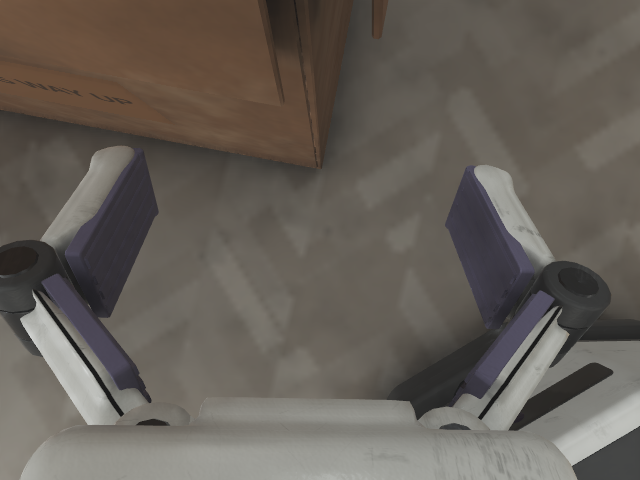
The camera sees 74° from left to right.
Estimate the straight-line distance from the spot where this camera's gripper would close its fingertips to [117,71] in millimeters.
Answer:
97

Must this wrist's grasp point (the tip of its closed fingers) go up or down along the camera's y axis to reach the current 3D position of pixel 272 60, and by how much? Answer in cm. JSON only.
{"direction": "up", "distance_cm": 4.1}

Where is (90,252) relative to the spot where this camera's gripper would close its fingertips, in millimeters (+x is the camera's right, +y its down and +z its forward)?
(-48, 20, -40)

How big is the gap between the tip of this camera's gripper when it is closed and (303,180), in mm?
373

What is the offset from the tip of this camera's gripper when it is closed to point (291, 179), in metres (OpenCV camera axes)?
(-0.030, -0.055, 0.369)

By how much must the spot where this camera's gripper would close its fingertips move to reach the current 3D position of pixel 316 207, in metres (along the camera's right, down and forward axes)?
(0.000, -0.022, 0.368)

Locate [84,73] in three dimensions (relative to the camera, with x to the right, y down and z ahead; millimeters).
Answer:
(-157, -111, 281)

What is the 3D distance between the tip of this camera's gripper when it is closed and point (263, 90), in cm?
5.0

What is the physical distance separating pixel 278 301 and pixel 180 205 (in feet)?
0.540

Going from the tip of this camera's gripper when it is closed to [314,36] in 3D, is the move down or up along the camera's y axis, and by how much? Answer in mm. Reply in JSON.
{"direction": "up", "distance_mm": 71}

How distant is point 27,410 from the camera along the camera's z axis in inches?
20.17

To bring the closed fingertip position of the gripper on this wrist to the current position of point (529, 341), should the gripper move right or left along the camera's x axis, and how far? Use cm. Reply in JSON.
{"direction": "right", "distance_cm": 4.6}

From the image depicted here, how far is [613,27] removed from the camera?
495mm

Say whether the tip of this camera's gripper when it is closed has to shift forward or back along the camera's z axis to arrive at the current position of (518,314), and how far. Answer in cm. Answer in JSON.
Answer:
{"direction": "back", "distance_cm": 4.4}

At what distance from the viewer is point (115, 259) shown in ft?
0.358

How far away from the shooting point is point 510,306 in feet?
0.353

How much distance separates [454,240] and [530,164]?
426 millimetres

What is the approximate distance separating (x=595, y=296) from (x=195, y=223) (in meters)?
0.465

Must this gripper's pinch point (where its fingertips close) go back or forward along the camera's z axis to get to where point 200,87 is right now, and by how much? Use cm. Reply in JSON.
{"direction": "forward", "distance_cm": 3.3}

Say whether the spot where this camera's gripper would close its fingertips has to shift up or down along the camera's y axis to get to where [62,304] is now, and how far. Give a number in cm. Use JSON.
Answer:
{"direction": "down", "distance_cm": 3.0}
